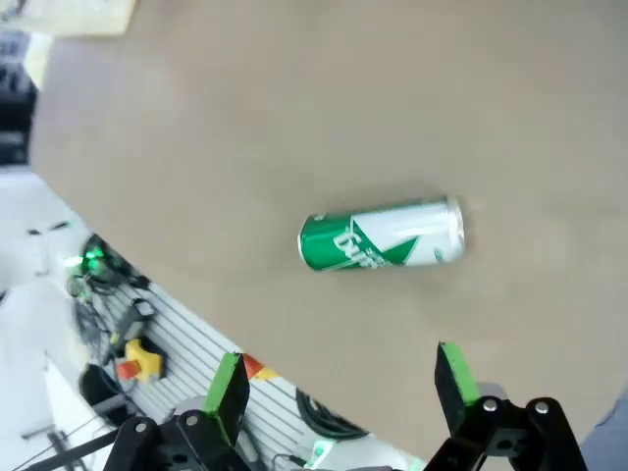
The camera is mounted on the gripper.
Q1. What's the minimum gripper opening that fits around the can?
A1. The span of the can from edge to edge is 39 millimetres.

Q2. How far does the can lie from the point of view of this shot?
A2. The camera sees the can at a depth of 234 millimetres.

